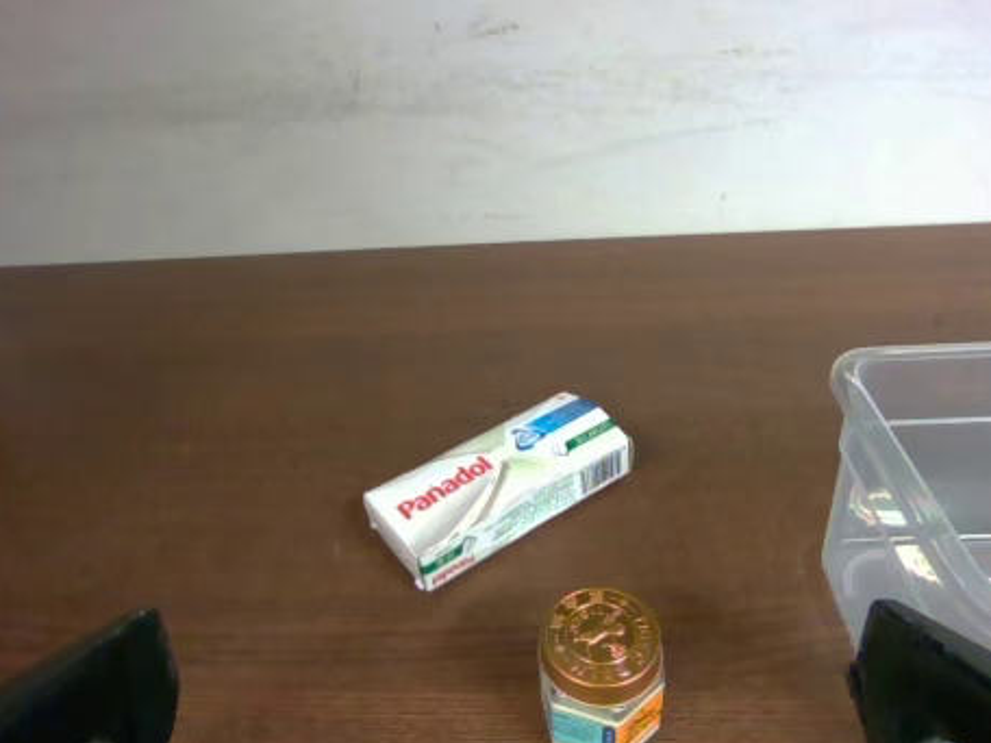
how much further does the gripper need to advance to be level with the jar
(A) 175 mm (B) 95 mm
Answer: B
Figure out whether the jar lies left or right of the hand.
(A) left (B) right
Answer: B
